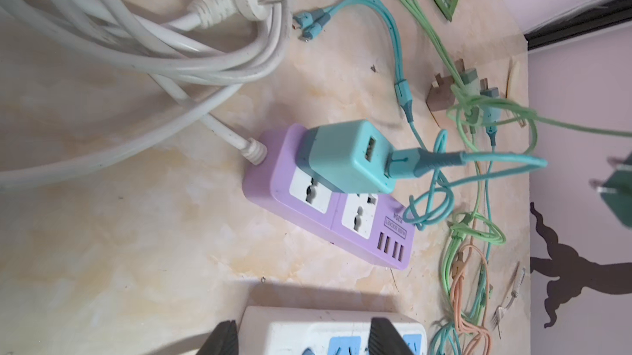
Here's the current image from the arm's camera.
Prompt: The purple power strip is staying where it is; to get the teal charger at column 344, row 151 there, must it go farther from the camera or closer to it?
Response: farther

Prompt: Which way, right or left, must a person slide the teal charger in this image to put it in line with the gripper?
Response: left

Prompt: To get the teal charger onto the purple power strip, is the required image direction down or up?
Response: down

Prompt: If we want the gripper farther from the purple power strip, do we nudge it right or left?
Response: left

